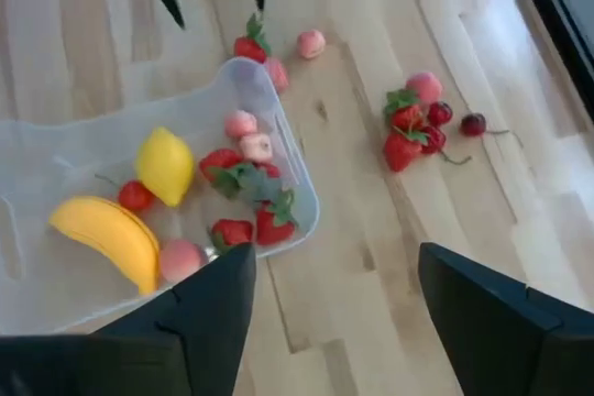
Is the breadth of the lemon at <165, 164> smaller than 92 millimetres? yes
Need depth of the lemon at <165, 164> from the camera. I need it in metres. 0.267 metres
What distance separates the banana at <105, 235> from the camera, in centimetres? 25.5 centimetres
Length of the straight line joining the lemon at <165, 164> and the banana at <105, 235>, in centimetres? 6.6 centimetres
